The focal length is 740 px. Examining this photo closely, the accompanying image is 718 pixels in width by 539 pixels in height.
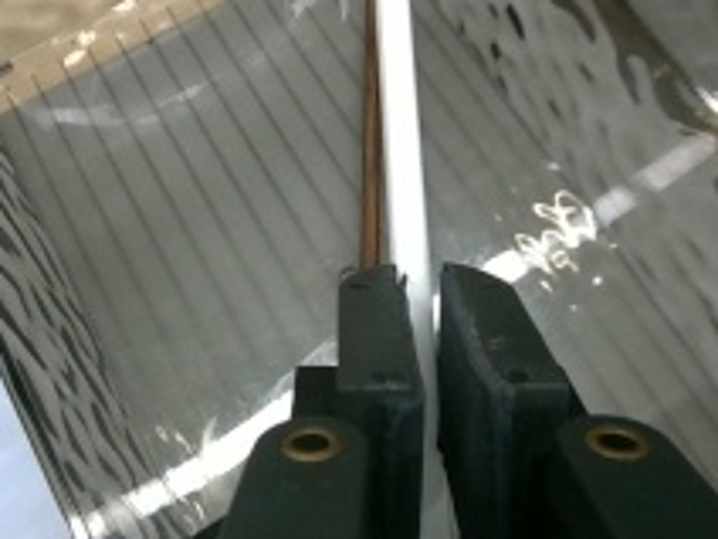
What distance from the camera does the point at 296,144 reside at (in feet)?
0.770

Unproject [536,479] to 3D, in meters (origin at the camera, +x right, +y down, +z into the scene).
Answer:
(0.018, 0.022, 0.076)

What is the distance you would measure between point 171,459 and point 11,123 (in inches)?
4.90

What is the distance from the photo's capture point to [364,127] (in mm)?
235

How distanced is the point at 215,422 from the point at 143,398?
0.022 metres

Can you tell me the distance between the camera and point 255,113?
239 millimetres

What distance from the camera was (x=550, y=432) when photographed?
7.5cm

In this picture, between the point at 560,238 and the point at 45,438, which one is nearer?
the point at 45,438

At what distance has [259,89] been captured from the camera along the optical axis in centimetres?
24.2

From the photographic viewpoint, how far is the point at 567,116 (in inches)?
8.22

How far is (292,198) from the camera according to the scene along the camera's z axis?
0.229 meters

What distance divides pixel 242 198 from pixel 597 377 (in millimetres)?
119

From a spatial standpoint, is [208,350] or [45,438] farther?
[208,350]

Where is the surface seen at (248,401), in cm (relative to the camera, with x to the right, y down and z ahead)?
(-3.1, 3.8, 20.9)

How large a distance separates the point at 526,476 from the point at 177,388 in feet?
0.502

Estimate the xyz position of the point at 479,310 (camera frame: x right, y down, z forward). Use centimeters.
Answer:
(1.5, 0.5, 9.0)

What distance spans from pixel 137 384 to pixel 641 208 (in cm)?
14.9

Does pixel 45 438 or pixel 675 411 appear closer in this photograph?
pixel 45 438

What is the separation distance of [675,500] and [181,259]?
0.598ft

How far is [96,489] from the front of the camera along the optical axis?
0.145 metres

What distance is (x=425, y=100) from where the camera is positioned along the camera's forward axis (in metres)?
0.239

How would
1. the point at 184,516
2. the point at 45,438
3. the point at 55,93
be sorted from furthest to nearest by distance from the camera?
the point at 55,93
the point at 184,516
the point at 45,438

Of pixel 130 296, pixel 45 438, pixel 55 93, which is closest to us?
pixel 45 438
